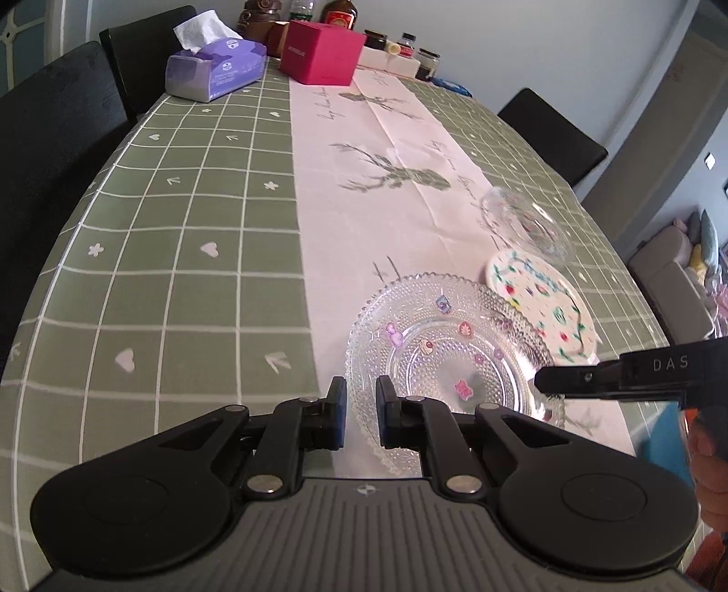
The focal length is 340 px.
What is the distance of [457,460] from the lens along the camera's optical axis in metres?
0.068

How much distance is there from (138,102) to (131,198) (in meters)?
0.282

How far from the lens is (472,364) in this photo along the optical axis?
214 mm

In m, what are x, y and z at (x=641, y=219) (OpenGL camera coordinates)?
(2.091, 0.642, -1.871)

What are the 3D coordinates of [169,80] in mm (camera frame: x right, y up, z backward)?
(-308, 352, -380)

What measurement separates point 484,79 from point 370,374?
1.176 metres

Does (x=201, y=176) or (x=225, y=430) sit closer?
(x=225, y=430)

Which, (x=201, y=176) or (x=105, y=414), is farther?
(x=201, y=176)

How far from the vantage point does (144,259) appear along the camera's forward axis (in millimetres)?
218

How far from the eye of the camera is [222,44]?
37.2 cm

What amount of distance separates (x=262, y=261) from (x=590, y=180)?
5.661 ft

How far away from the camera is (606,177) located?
6.921 feet

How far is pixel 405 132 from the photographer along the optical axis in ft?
1.656

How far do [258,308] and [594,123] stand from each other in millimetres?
1612

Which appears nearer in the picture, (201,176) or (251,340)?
(251,340)

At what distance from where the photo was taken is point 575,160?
0.636 metres

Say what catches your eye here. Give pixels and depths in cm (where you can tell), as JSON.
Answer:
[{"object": "red box", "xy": [321, 53], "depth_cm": 50.1}, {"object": "green checked cloth", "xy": [182, 228], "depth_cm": 24.8}, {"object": "beaded clear glass plate", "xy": [437, 346]}, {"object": "pink runner", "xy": [382, 182], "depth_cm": 37.5}, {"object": "purple tissue box", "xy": [214, 68], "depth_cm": 36.8}]

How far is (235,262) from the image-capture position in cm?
24.4
